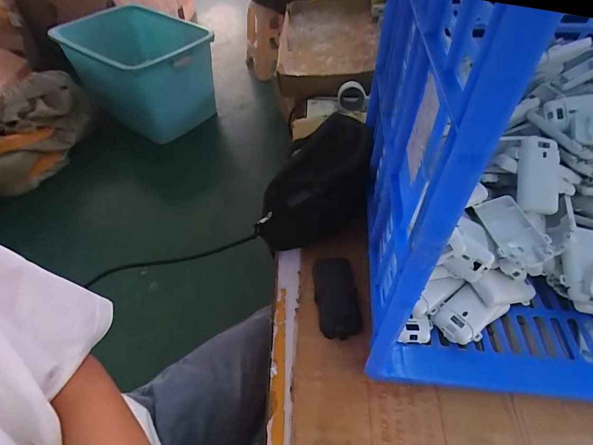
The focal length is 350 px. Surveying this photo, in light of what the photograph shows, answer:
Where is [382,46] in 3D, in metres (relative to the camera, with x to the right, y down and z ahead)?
(0.109, -0.224, 0.444)

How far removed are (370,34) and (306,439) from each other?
0.937 metres

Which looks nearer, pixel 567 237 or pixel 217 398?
pixel 567 237

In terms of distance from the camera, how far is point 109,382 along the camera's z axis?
12.88 inches

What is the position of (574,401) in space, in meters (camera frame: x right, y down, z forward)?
(0.292, 0.188, 0.367)

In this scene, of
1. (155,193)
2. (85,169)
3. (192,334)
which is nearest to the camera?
(192,334)

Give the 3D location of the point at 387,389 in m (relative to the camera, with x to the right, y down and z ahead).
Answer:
(0.101, 0.186, 0.390)

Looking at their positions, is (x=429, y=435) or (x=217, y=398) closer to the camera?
(x=429, y=435)

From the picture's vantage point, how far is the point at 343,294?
442 mm

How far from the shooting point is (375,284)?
1.339ft

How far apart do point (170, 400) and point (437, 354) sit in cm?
34.9

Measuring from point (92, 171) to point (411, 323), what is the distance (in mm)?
1713

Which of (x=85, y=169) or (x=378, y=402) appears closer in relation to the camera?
(x=378, y=402)

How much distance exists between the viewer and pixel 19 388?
24.9 centimetres

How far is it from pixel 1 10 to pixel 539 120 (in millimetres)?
2456

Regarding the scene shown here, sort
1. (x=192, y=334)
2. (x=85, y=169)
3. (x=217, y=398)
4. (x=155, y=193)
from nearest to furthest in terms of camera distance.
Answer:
(x=217, y=398) < (x=192, y=334) < (x=85, y=169) < (x=155, y=193)

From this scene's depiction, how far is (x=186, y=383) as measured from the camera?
49.9cm

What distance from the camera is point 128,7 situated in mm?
1898

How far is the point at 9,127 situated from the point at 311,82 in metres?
1.311

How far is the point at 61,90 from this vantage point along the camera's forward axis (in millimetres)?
1519

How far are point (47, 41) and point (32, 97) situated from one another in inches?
29.19

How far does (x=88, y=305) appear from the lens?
339 millimetres

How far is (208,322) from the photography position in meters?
1.040
